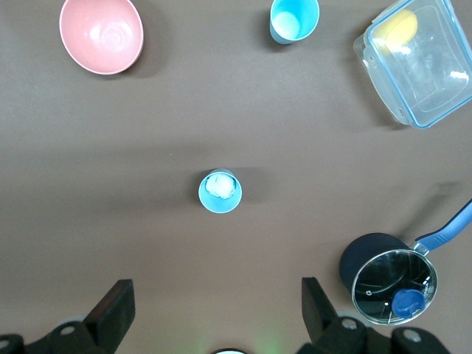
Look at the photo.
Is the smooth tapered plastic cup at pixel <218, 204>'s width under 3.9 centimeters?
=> Nope.
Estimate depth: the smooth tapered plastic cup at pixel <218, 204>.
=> 55 centimeters.
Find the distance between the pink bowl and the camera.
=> 50 centimeters.
